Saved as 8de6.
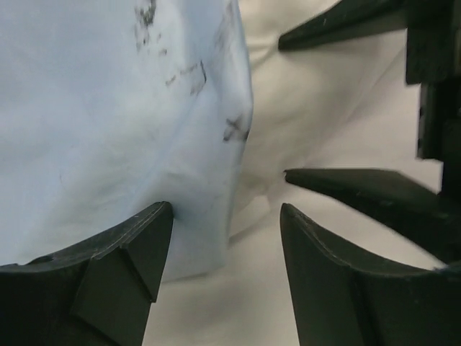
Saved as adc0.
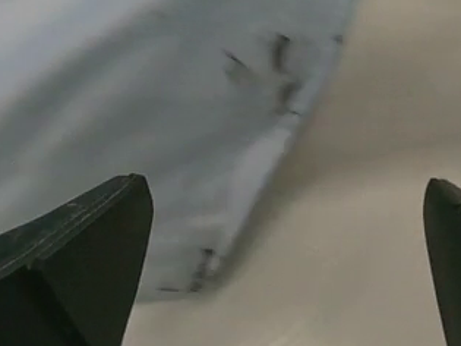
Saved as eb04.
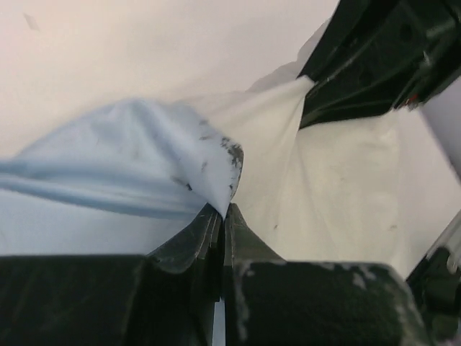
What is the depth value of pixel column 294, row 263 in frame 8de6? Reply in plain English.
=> Looks like 116 millimetres.
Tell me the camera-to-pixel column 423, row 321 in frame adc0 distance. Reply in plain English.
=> About 322 millimetres from the camera.
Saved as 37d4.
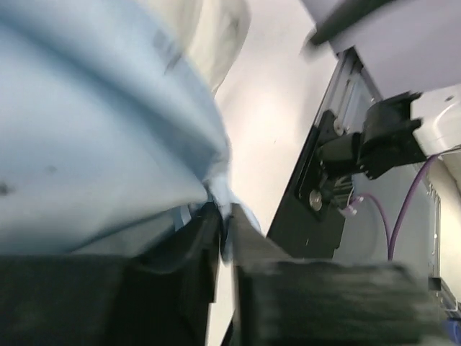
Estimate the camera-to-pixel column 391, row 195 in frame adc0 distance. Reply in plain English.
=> Depth: 333 millimetres.
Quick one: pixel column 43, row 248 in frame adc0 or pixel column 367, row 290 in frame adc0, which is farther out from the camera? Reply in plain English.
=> Pixel column 367, row 290 in frame adc0 lies farther out.
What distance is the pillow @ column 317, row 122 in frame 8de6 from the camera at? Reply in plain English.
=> That's 207 millimetres.
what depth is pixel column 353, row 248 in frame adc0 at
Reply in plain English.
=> Around 325 millimetres.
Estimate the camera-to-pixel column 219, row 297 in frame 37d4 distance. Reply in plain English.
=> Pixel column 219, row 297 in frame 37d4 sits about 284 millimetres away.
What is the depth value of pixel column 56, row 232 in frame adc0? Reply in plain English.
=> About 106 millimetres.
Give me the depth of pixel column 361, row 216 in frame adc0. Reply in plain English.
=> Approximately 329 millimetres.
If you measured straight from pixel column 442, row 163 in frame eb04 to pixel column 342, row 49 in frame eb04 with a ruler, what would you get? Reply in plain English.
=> 594 millimetres
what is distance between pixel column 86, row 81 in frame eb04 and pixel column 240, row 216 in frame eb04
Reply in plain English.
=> Approximately 347 millimetres.
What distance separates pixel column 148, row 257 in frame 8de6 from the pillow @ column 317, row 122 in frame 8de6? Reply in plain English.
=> That's roughly 152 millimetres.
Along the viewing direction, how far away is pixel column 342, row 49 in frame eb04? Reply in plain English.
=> Pixel column 342, row 49 in frame eb04 sits about 163 millimetres away.
